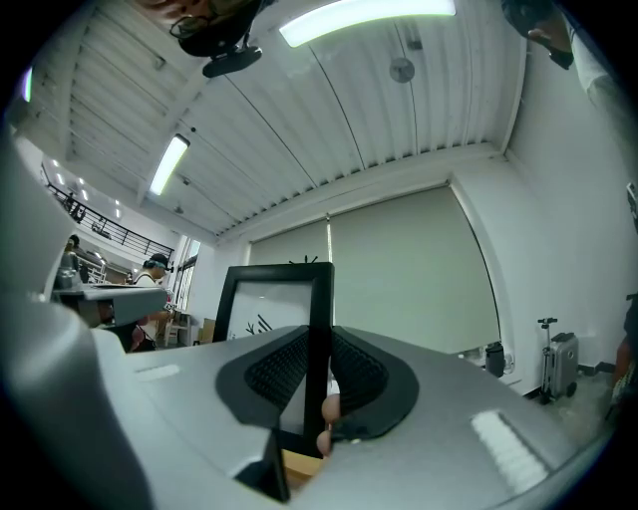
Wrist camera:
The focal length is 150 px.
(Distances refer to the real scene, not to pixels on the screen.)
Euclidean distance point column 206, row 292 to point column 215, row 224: 1.52 m
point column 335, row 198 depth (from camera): 1.98 m
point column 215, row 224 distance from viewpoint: 2.78 m
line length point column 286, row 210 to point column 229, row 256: 1.60 m
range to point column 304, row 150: 1.52 m
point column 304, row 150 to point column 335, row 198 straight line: 0.73 m
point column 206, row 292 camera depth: 2.84 m
